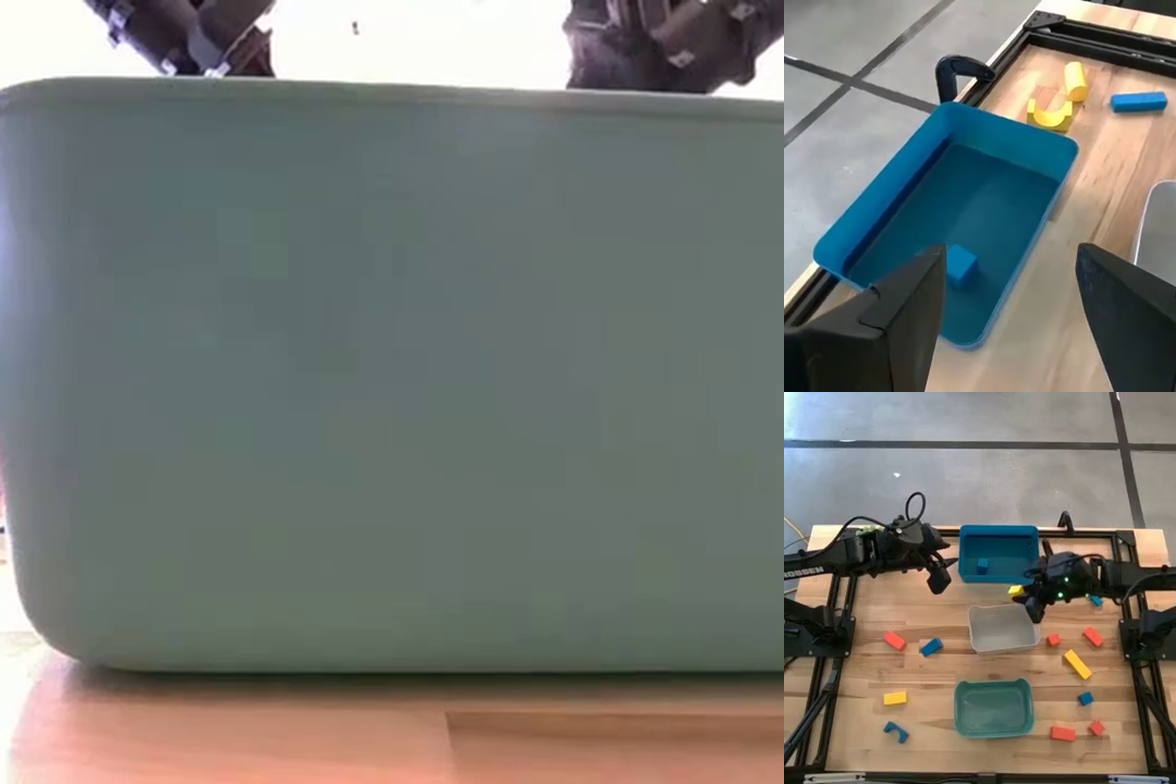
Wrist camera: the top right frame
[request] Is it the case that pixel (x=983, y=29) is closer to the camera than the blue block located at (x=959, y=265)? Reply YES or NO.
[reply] NO
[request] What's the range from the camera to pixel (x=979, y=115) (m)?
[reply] 0.44 metres
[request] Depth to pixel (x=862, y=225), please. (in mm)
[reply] 392 millimetres
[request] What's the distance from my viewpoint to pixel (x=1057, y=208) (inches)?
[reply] 17 inches
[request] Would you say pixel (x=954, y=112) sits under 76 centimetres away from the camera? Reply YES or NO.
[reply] YES
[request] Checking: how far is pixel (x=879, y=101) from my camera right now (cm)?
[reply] 190 centimetres
